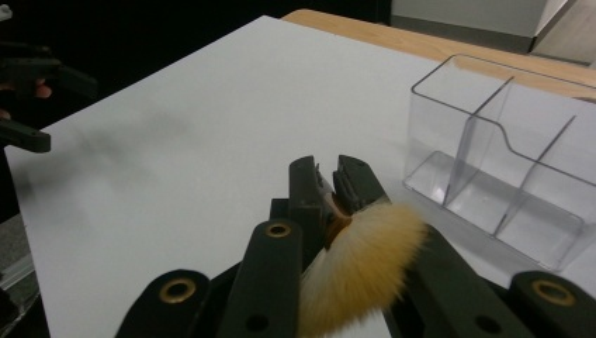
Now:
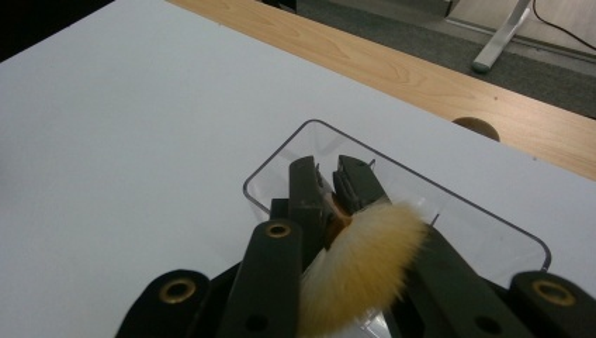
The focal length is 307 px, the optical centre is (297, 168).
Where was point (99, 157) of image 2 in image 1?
[248, 120]
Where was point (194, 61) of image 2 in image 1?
[317, 59]
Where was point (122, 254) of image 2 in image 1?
[275, 181]
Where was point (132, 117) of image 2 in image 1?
[272, 95]
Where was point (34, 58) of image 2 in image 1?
[193, 61]
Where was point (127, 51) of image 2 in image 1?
[262, 54]
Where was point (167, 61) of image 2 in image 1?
[295, 59]
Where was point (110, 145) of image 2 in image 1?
[256, 113]
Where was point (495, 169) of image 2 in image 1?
out of view
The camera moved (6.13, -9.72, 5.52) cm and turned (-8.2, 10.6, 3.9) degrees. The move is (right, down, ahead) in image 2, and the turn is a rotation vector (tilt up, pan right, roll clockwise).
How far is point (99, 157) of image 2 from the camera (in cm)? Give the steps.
Match in image 1: (248, 120)
Lens distortion: small
With the camera's turn undone = (248, 120) rotated by (8.2, -10.6, -3.9) degrees = (179, 76)
Parallax in y = 76 − 157 = -81 px
Pixels from centre = 76 − 168 = -92 px
Depth = (focal length × move down − pixels from centre × move ahead) / parallax = (307 × (-9.72) − (-92) × 5.52) / (-81) = (-2984.04 − (-507.84)) / (-81) = -2476.2 / (-81) = 30.6 cm
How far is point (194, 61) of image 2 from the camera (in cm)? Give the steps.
Match in image 1: (317, 59)
Lens distortion: small
With the camera's turn undone = (317, 59) rotated by (8.2, -10.6, -3.9) degrees = (250, 6)
Parallax in x = 250 − 194 = 56 px
Pixels from centre = 250 − 297 = -47 px
Depth = (focal length × move right − pixels from centre × move ahead) / parallax = (307 × 6.13 − (-47) × 5.52) / 56 = (1881.91 − (-259.44)) / 56 = 2141.35 / 56 = 38.2 cm
